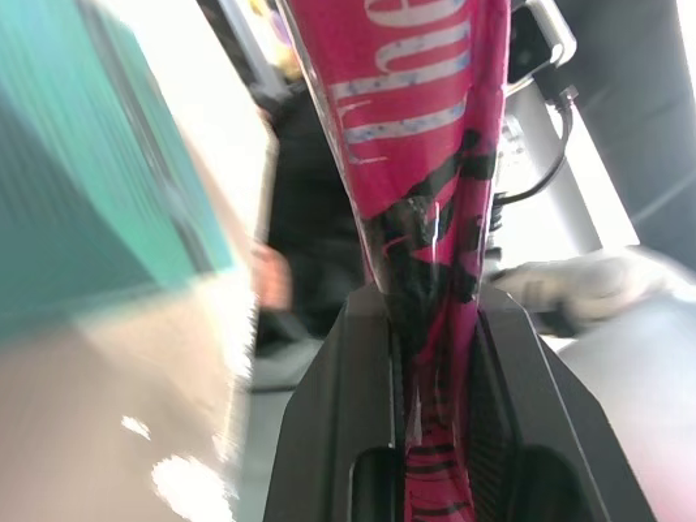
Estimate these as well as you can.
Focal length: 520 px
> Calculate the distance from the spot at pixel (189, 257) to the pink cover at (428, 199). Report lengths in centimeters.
Around 24.1 centimeters
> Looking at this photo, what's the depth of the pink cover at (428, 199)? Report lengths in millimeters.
Around 62 millimeters
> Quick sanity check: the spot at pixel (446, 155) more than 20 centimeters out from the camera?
No
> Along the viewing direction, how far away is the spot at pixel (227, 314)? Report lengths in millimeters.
Around 305 millimeters
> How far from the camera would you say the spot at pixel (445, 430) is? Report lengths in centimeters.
Around 7.8 centimeters
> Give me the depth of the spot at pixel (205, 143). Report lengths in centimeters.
Around 38.2 centimeters
